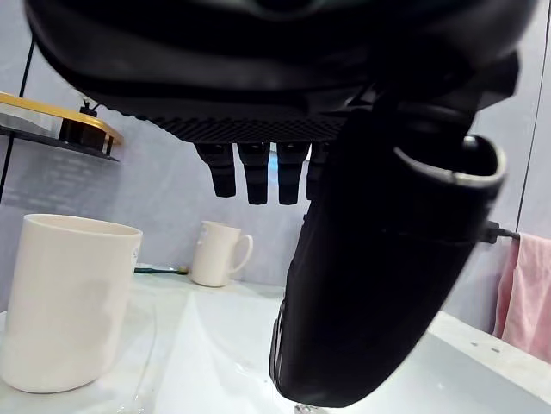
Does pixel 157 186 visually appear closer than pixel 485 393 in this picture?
No

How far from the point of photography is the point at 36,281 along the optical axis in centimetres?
16.8

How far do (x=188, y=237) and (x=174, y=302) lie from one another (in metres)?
0.18

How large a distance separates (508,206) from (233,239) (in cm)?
79.3

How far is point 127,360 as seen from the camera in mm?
225

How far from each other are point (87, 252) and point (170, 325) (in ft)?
0.50

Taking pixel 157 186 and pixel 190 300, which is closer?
pixel 190 300

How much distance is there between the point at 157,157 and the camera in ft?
1.65

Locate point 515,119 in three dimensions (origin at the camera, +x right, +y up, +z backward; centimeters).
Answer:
(66.1, 28.1, -74.7)

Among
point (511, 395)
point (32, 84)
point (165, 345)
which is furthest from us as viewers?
point (32, 84)

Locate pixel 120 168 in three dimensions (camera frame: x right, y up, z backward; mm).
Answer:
(-306, 90, -486)

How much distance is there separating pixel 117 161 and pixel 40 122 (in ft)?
0.38

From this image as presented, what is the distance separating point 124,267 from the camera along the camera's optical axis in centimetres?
20.3

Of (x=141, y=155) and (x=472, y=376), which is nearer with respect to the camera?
(x=472, y=376)

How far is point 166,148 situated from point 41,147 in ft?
0.65

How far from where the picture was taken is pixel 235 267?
484 mm

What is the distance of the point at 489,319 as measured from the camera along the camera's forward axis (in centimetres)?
73.0

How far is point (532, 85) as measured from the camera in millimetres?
755

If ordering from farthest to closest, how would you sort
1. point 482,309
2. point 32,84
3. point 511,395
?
point 482,309 → point 32,84 → point 511,395

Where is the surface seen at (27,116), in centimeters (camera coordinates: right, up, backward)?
(-40.1, 15.6, -40.1)

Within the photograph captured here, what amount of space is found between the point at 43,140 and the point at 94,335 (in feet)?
1.27

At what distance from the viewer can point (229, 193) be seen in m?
0.16

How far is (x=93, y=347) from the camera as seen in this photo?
0.637 feet
